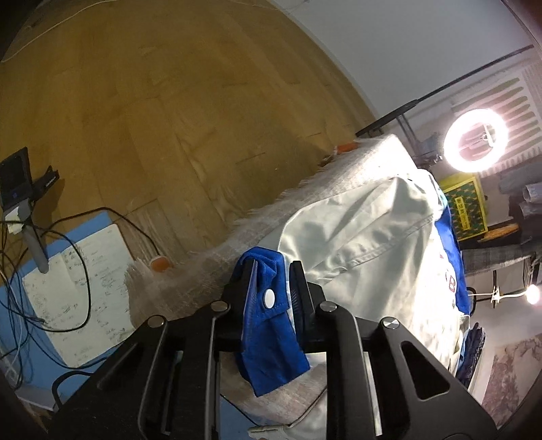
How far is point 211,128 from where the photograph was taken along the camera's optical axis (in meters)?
0.515

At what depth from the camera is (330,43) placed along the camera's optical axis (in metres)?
1.189

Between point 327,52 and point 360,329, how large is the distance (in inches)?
72.23

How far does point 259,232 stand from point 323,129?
79.6 centimetres

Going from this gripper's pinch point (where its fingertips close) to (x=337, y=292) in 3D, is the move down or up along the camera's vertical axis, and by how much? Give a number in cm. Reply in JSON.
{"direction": "down", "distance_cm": 3.9}

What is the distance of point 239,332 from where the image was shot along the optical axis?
0.069 metres

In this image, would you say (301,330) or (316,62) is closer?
(301,330)

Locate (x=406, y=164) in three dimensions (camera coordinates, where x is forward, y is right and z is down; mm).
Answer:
(384, 300, -111)

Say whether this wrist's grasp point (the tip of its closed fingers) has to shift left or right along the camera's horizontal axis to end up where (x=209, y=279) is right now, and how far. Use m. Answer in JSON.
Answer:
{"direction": "left", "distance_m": 0.042}

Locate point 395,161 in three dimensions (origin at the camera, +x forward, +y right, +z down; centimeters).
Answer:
(35.3, 24.5, -10.4)

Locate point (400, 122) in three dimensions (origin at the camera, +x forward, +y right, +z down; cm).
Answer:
(86.9, 68.1, -48.7)

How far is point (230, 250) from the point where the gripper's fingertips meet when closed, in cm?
3.5

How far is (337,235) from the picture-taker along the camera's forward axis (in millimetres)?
199

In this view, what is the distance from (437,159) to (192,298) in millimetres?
730

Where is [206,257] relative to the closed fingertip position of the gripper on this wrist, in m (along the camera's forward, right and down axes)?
(0.013, -0.047, -0.003)

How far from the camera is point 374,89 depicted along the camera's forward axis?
116.5 centimetres

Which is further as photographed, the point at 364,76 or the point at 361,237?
the point at 364,76

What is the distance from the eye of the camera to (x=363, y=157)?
28.4 centimetres

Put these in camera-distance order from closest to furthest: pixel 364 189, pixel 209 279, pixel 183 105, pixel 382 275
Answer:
pixel 209 279, pixel 382 275, pixel 364 189, pixel 183 105

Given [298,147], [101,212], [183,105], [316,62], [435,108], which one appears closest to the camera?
[101,212]

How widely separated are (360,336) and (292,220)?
12.0cm

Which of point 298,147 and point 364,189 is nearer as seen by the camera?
point 364,189

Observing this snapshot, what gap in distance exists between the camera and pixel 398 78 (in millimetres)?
997

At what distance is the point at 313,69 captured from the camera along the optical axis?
3.293 ft

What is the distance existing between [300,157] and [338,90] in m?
0.786

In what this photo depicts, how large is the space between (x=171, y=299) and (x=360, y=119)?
1342mm

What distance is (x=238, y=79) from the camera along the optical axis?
637 mm
